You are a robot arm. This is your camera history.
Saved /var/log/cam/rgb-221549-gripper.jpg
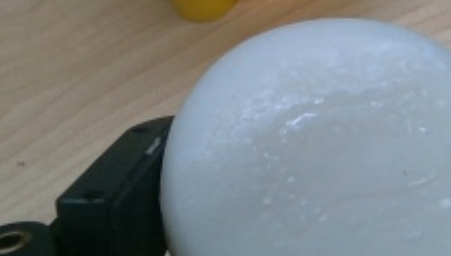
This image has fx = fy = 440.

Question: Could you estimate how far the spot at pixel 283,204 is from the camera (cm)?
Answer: 7.2

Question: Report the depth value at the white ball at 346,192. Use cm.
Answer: 7.0

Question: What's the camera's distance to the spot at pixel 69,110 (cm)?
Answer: 17.4

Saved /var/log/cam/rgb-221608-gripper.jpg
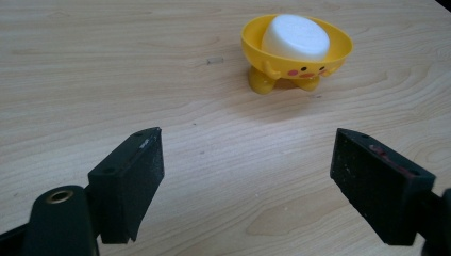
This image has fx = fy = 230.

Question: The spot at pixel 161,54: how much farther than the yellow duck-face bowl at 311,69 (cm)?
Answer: 3.8

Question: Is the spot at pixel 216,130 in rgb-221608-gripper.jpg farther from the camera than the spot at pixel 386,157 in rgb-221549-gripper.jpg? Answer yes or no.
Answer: yes

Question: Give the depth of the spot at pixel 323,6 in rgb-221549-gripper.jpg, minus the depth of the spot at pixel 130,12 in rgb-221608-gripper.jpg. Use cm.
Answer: -11.4

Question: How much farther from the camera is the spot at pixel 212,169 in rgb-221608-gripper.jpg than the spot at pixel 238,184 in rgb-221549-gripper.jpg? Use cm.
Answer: 12.7

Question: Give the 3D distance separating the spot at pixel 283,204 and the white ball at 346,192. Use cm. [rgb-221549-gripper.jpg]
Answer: 1.0

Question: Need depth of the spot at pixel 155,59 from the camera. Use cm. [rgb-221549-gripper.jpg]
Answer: 17.9

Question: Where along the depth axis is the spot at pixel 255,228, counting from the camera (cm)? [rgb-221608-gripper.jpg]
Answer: 18.2

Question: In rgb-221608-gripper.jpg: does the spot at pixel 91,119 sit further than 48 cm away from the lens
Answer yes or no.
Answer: no

